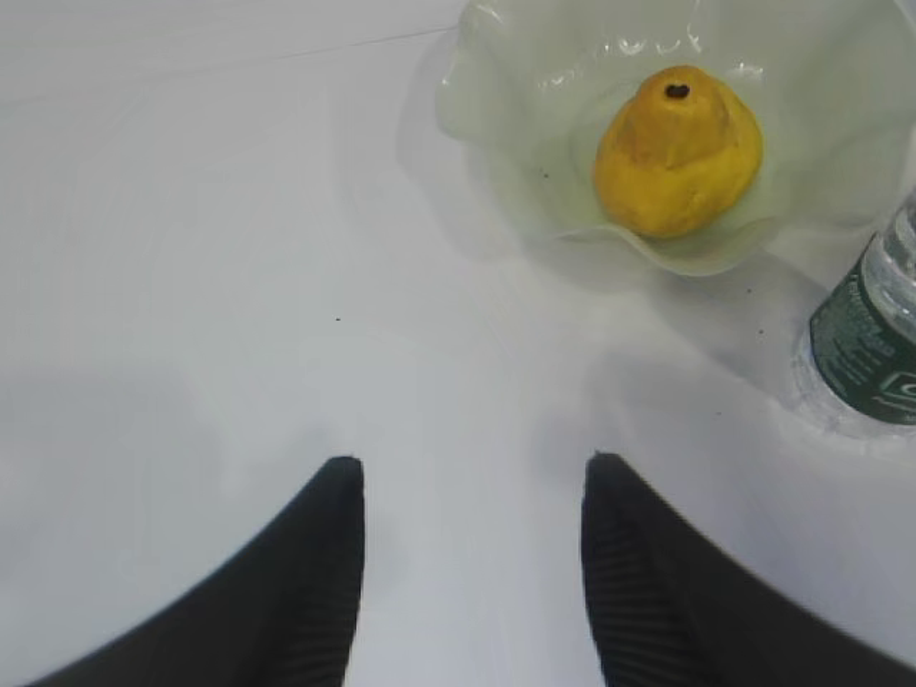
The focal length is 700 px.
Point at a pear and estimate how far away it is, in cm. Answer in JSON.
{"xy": [679, 152], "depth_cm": 29.1}
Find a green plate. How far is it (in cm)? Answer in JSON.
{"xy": [500, 99], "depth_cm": 36.4}
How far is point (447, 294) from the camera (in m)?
0.346
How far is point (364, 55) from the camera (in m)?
0.432
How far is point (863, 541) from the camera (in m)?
0.273
